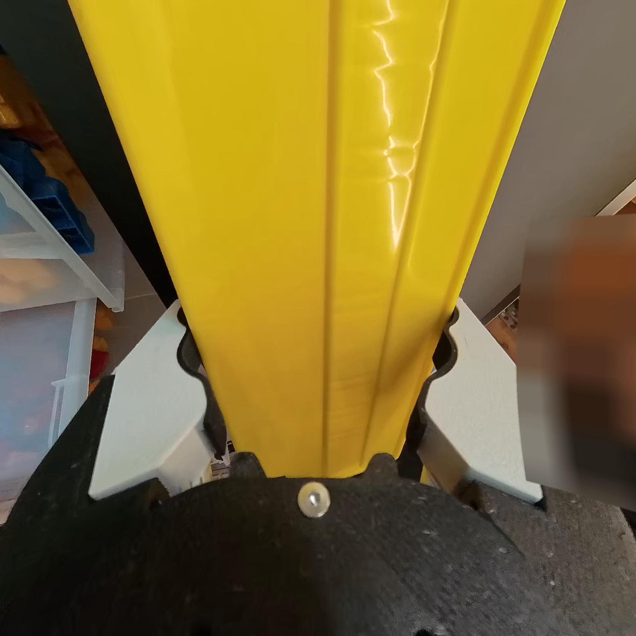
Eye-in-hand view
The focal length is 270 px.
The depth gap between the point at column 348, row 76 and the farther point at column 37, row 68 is 0.073 metres.
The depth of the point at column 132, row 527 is 0.049 metres.
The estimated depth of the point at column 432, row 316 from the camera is 0.109 metres.
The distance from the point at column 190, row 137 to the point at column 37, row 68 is 0.156 metres.
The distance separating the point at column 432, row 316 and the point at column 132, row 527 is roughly 0.108 metres.
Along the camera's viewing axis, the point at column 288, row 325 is 0.098 metres out.
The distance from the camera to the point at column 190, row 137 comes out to 0.065 metres.
